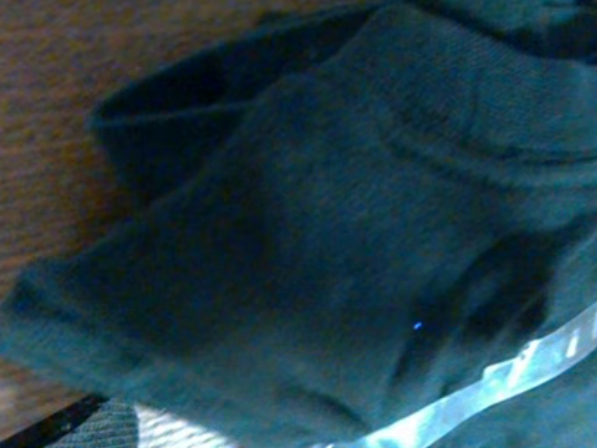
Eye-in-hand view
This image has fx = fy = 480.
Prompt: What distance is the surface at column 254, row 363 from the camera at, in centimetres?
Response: ~7.7 cm

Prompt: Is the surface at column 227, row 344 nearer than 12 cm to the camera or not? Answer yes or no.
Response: yes

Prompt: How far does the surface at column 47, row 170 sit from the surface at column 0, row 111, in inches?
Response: ~0.4 in

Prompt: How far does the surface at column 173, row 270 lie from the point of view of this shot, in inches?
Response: ~2.9 in

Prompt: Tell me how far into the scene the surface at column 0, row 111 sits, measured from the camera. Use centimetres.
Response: ~7.8 cm

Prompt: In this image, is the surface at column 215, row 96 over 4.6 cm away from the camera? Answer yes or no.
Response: yes

